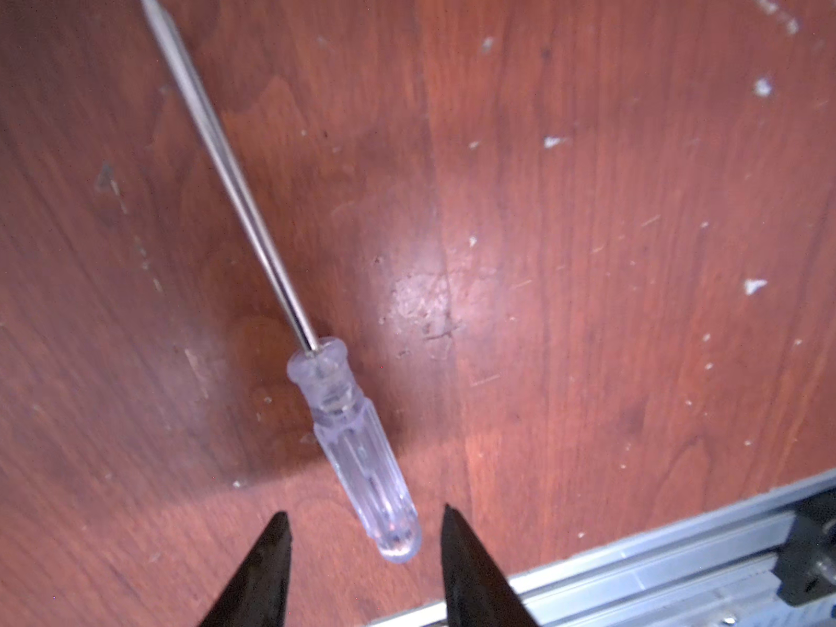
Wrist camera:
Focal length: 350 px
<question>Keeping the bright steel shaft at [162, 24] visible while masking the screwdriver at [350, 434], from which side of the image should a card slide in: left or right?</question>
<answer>right</answer>
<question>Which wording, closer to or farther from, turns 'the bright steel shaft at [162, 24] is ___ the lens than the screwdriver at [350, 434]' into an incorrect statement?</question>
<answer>farther from</answer>
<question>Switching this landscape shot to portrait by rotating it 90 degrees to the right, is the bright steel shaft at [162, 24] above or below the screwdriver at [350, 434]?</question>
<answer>above</answer>
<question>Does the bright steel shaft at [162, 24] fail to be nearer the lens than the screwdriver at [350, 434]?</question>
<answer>no</answer>
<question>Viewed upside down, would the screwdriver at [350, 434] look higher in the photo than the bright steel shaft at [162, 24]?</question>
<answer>yes</answer>
